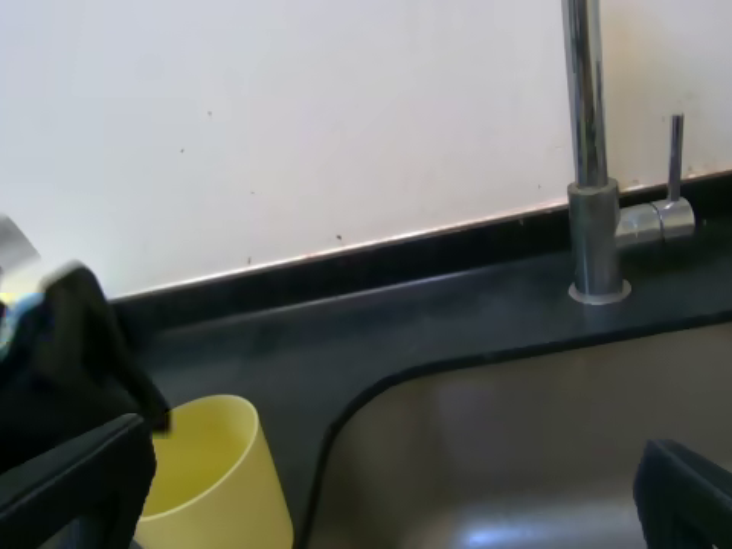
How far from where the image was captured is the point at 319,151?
465 mm

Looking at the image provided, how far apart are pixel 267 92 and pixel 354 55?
8.4 centimetres

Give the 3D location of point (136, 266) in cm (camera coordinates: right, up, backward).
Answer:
(-23.9, 0.9, -53.7)

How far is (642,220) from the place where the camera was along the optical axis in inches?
14.48

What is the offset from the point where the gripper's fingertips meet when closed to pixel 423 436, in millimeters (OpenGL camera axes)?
(40, -93, -295)

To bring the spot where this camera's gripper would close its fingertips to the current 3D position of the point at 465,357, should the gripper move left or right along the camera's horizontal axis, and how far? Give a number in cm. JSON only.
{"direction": "right", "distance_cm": 7.0}

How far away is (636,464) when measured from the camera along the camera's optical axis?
39.7cm

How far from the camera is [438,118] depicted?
442 millimetres

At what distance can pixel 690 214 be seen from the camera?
14.17 inches

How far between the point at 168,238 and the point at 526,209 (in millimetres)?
357

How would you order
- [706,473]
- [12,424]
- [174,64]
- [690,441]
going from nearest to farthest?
[706,473] < [12,424] < [690,441] < [174,64]

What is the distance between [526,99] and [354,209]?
0.184 m

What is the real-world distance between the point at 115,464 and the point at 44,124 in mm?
503

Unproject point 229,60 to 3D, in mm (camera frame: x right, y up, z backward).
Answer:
(-117, 185, -440)

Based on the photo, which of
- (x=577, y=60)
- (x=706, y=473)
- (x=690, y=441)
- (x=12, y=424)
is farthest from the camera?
(x=690, y=441)

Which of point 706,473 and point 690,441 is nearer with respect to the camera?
point 706,473

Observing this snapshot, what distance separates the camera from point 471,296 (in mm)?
450

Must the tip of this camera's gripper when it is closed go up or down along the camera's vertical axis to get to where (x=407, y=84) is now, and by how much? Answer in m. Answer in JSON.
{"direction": "up", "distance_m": 0.200}

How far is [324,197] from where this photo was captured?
1.585ft

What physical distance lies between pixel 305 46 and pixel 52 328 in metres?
0.335

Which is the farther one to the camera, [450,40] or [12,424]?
[450,40]

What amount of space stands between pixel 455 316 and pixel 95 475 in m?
0.367

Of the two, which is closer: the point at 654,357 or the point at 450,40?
the point at 654,357

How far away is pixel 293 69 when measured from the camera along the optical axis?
0.437 meters

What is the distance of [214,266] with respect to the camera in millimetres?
527

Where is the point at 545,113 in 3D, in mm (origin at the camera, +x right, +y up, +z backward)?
(158, 141, -431)

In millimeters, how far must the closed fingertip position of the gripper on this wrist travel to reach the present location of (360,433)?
273
